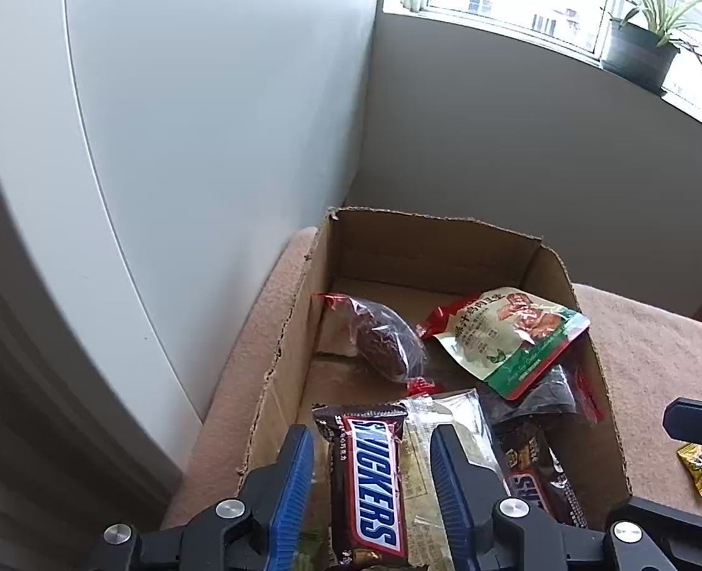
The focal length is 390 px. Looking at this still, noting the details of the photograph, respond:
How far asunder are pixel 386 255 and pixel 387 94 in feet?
1.575

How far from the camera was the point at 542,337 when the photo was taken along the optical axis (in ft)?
0.668

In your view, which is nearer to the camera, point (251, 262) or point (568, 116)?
point (251, 262)

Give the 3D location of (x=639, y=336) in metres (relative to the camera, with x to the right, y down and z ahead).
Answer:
(0.267, 0.038, 0.284)

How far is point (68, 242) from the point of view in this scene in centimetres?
9.5

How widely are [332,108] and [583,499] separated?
1.492ft

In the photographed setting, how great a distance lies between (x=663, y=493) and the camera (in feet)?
0.571

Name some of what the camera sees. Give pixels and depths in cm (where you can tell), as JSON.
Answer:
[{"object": "cracker packet", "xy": [430, 547], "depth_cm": 12.7}, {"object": "brown tablecloth", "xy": [694, 358], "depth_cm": 26.9}, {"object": "yellow sweet", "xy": [697, 471]}, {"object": "dark red packet", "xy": [379, 339], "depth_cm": 21.1}, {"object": "cardboard box", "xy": [430, 232], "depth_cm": 27.5}]

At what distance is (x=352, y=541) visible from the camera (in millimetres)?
111

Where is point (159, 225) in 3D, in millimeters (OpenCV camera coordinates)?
(-85, -29, 157)

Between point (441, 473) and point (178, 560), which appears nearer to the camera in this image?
point (178, 560)

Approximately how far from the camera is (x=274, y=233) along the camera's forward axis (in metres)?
0.324

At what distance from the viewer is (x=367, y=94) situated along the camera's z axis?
2.124 feet

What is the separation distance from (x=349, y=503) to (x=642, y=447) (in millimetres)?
229

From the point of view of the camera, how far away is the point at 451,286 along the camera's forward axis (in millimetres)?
297

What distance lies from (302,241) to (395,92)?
1.395 ft

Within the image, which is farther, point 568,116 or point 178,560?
point 568,116

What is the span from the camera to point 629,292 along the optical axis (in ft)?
2.562
